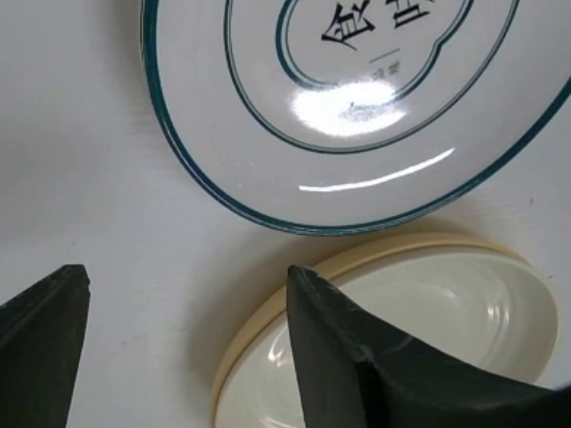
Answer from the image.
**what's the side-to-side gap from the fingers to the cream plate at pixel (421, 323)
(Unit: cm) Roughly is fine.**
right 13 cm

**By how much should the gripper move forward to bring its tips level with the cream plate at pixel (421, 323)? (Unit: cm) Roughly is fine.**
approx. 8 cm

